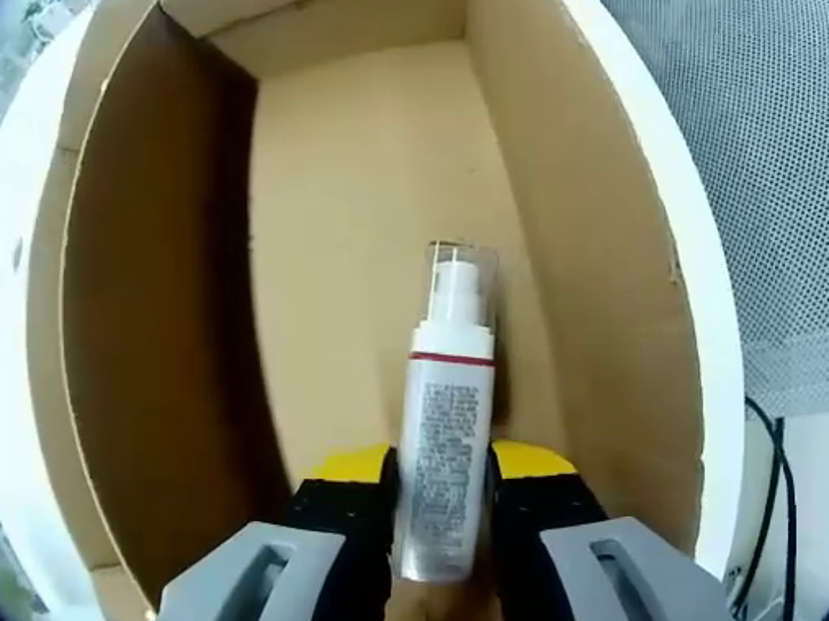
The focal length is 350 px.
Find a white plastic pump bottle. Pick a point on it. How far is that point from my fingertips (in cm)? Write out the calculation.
Where the fingertips would meet: pixel (436, 425), depth ≈ 12.4 cm
White plastic pump bottle: pixel (445, 443), depth ≈ 9.9 cm
Ahead = object depth - fingertip depth = 9.9 - 12.4 = -2.5 cm
Right of the fingertips ≈ 0.3 cm
Down from the fingertips ≈ -0.4 cm
Total distance = √(ahead² + right² + down²) = √((-2.5)² + 0.3² + (-0.4)²) = 2.5 cm
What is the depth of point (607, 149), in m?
0.072
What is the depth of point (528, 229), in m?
0.143
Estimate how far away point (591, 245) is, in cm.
9.2
